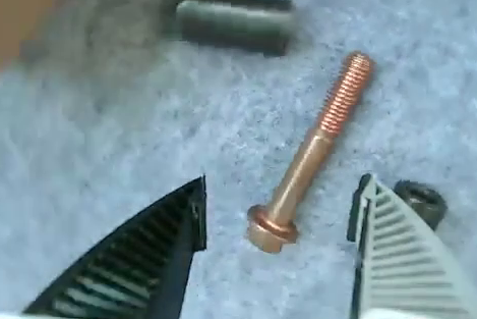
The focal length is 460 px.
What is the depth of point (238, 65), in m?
0.149
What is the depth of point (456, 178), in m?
0.154
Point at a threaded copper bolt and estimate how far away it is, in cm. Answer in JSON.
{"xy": [273, 228], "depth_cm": 15.7}
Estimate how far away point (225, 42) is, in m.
0.140
